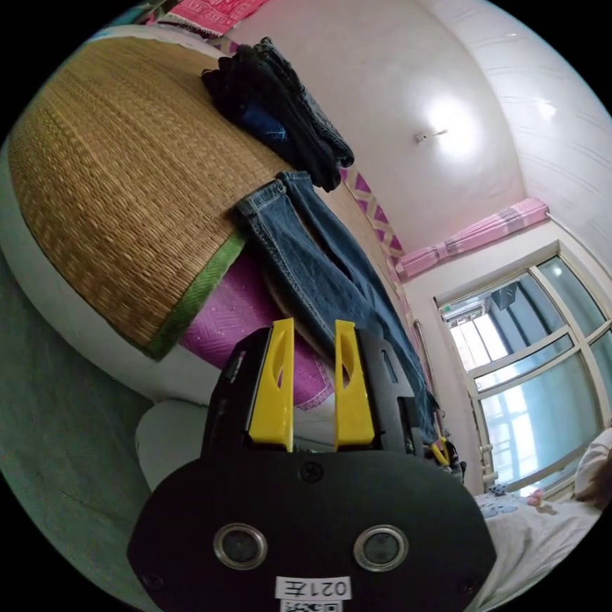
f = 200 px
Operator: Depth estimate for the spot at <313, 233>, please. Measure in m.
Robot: 0.394 meters
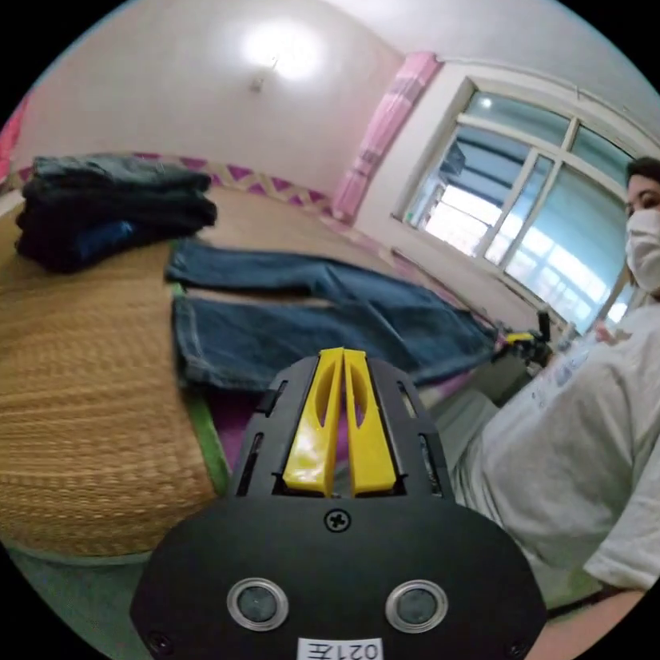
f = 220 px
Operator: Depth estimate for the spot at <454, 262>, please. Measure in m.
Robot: 1.592 meters
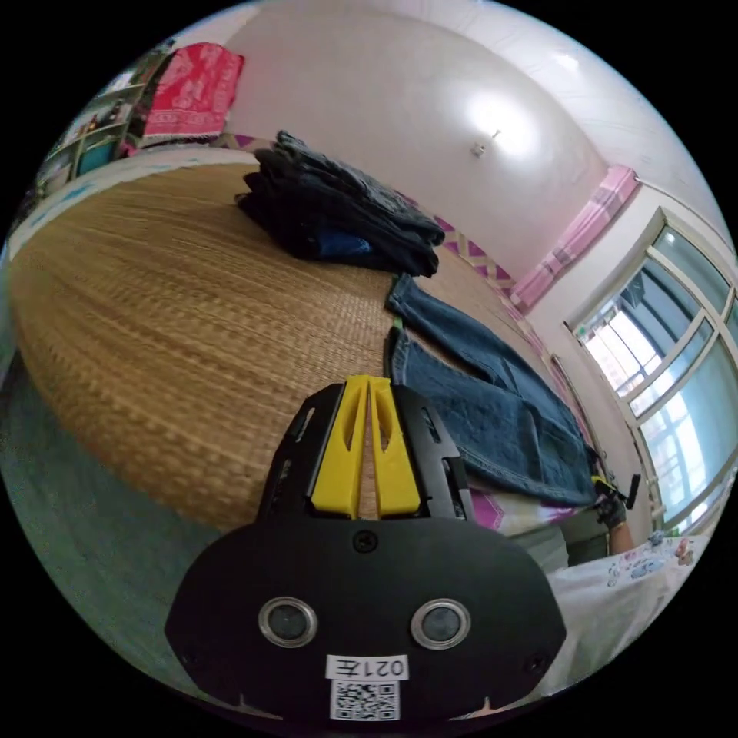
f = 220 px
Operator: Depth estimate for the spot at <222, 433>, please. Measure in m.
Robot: 0.133 meters
